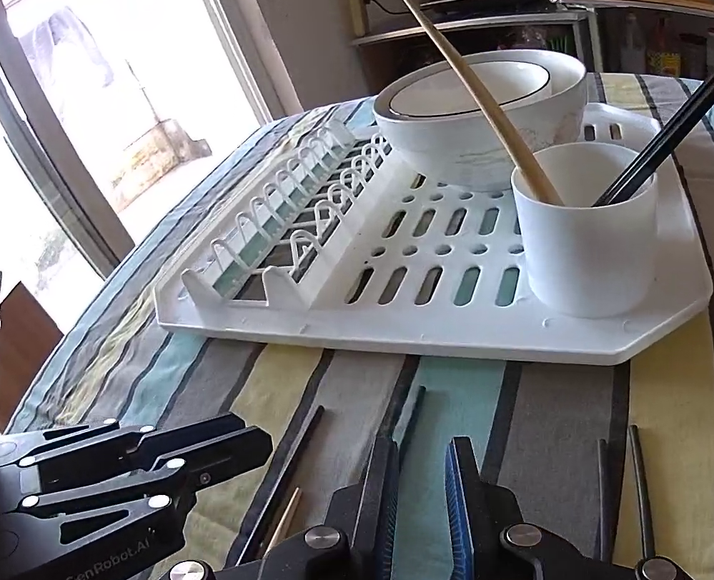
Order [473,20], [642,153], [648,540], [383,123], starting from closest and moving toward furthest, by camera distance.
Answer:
[648,540]
[642,153]
[383,123]
[473,20]

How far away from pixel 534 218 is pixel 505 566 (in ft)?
0.462

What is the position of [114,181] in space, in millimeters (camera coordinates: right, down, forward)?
(-2019, -940, 3179)

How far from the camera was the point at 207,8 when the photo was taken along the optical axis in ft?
3.400

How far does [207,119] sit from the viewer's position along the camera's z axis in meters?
2.708

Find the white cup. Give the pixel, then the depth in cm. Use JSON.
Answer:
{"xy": [592, 248], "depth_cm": 15.9}

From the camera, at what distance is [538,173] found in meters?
0.186

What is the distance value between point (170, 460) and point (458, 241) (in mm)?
202

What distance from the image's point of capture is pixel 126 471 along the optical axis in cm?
17.0

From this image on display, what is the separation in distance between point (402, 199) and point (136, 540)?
0.286m

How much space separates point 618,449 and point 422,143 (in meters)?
0.203

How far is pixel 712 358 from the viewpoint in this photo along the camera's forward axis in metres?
0.152

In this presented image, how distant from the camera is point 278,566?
0.216 ft

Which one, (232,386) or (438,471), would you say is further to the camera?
(232,386)

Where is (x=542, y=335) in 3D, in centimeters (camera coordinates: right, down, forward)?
(8.3, 1.9, 18.5)

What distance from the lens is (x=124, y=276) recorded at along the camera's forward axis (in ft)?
1.505

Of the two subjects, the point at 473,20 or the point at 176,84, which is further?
the point at 176,84

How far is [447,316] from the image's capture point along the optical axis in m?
0.219
